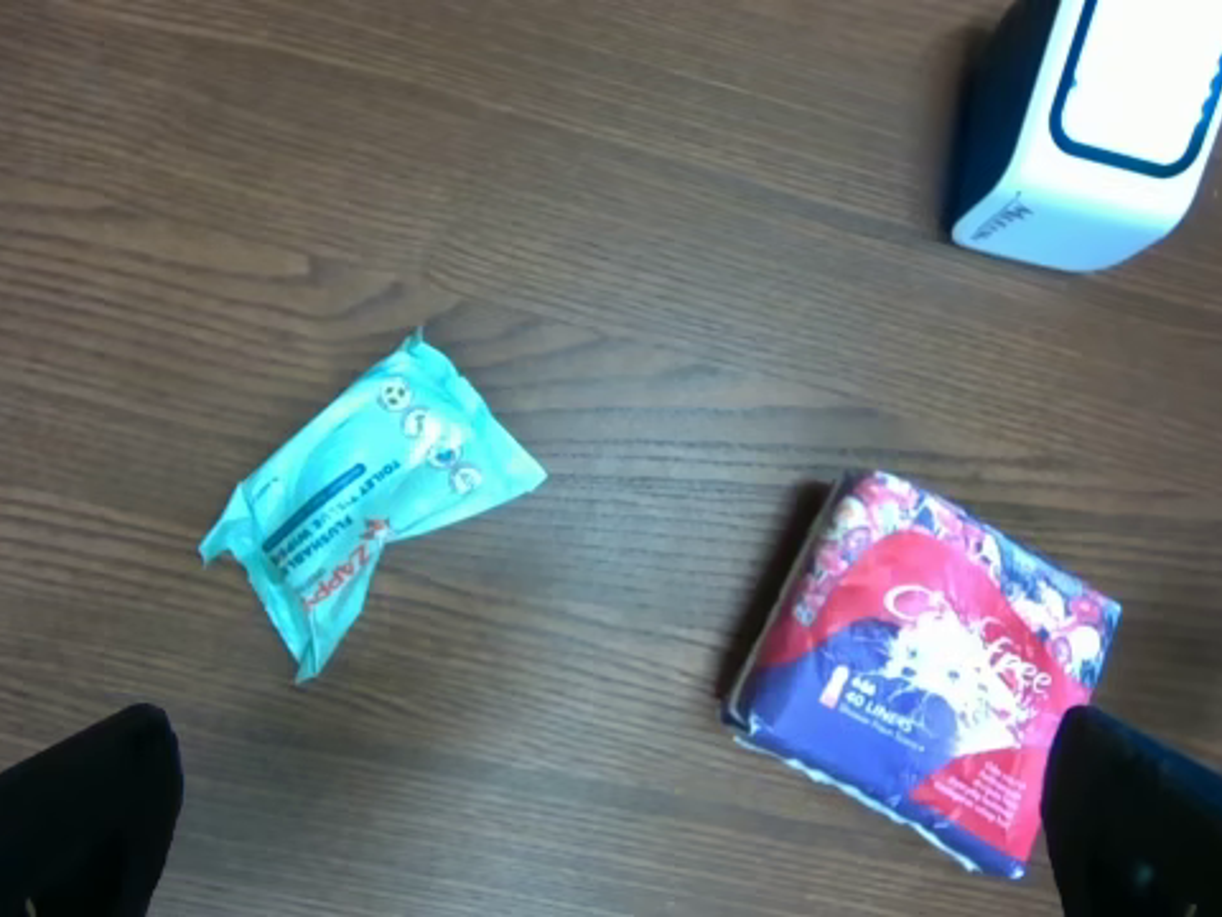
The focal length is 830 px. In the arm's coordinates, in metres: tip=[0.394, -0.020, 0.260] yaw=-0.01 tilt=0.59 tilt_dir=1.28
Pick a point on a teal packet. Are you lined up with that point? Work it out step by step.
Teal packet: at (403, 459)
Spot straight below the gripper: (479, 600)
Offset right in the picture ~ -0.033 m
Offset up in the picture ~ 0.057 m
Picture right, in the arm's axes = (cos(yaw), sin(yaw)) = (cos(-0.01), sin(-0.01)) = (1.000, -0.010)
Picture up, in the arm's axes = (-sin(yaw), cos(yaw)) = (0.010, 1.000)
Move = offset right * picture right + offset up * picture up = -0.033 * (1.000, -0.010) + 0.057 * (0.010, 1.000) = (-0.032, 0.057) m
New position = tip + move = (0.394, -0.020) + (-0.032, 0.057) = (0.362, 0.037) m
Length of the move = sqrt((-0.032)**2 + 0.057**2) = 0.065 m
Lined up (within 0.02 m)? 0.065 >= 0.02, so no
